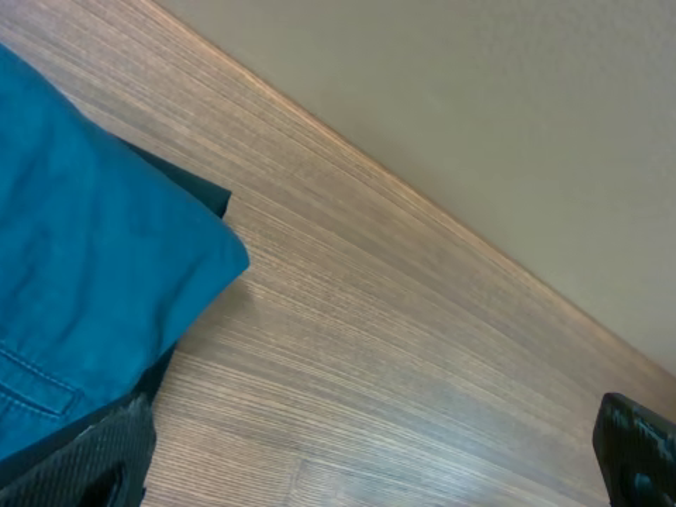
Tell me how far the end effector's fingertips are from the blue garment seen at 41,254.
Around 19.6 cm.
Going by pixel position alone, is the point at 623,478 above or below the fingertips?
Below.
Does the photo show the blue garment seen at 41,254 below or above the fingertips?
Above.
